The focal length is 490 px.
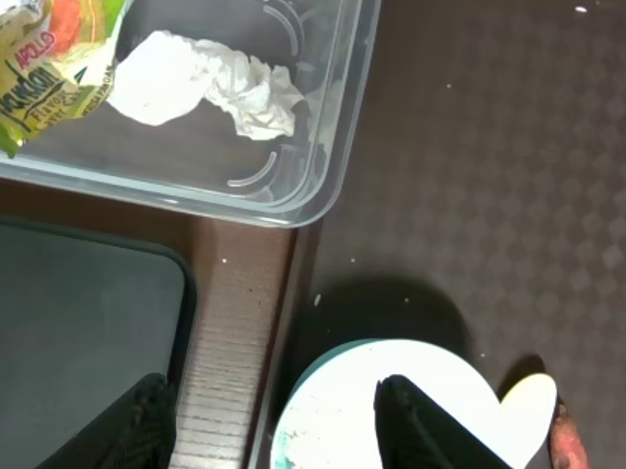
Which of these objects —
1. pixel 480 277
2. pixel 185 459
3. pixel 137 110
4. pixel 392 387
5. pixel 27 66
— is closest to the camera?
pixel 392 387

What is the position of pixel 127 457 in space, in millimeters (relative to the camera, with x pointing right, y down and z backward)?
(-26, 31, -66)

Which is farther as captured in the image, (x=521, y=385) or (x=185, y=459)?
(x=521, y=385)

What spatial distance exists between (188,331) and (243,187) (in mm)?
87

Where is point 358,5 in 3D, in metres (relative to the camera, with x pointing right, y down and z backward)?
(0.016, -0.083, -0.177)

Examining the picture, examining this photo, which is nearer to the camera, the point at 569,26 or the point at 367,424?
the point at 367,424

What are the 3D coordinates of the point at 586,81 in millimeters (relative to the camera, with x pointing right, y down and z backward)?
(165, -93, -307)

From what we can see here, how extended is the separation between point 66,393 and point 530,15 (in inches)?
13.63

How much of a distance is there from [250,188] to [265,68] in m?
0.068

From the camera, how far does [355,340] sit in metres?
0.286

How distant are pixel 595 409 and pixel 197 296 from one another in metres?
0.254

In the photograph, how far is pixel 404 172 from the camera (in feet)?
0.949

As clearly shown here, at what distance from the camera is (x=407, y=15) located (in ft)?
0.940

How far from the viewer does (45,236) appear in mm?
256

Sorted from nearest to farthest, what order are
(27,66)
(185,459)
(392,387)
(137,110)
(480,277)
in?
(392,387) < (27,66) < (137,110) < (185,459) < (480,277)

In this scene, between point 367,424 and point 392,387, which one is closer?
point 392,387

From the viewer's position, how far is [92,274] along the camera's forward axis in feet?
0.855

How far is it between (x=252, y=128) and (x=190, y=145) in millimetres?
45

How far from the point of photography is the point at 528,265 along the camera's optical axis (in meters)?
0.305

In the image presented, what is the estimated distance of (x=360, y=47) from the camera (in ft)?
0.582

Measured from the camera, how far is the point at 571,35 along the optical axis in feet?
0.998

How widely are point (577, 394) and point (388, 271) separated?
0.469 feet

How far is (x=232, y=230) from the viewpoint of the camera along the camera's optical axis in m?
0.275
